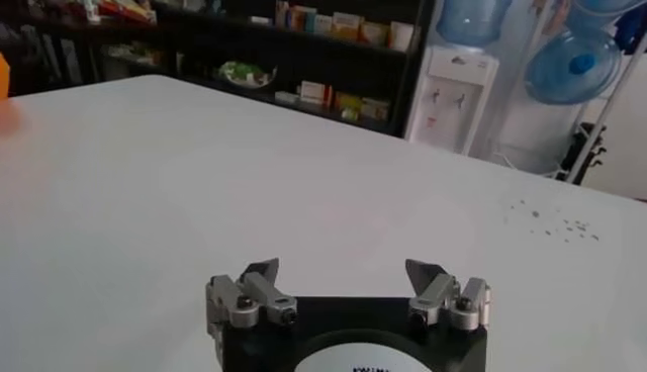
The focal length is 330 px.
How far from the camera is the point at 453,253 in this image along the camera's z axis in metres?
0.35

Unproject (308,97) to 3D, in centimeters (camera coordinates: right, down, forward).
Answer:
(-10.7, -52.2, 192.9)

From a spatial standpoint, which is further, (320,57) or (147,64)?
(147,64)

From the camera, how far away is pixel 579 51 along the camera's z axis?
46.77 inches

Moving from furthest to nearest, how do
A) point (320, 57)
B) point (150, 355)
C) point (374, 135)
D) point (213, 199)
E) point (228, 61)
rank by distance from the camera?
point (228, 61) > point (320, 57) > point (374, 135) > point (213, 199) > point (150, 355)

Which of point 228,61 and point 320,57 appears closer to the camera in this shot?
point 320,57

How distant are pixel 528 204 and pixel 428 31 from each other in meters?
1.32

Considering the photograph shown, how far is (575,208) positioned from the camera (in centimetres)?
47.3

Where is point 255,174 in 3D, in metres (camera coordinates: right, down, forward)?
(-0.098, -0.017, 0.450)

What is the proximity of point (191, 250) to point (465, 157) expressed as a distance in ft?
1.58

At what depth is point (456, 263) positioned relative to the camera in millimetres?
340

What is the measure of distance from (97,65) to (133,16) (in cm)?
91.3

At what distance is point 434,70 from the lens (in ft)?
4.54

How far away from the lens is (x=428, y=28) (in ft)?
5.09

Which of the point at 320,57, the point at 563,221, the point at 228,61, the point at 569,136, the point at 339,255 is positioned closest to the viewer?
the point at 339,255

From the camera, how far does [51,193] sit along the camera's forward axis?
0.36m

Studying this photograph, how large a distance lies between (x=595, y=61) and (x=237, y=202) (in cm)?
132.2

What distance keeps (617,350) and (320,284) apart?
249 mm

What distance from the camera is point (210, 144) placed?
0.52m

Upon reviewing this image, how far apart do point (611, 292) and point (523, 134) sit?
5.201 feet

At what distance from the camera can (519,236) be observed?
1.304 feet

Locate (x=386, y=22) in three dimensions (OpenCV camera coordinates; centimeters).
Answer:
(30.6, -84.7, 169.7)

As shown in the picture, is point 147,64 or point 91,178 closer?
point 91,178
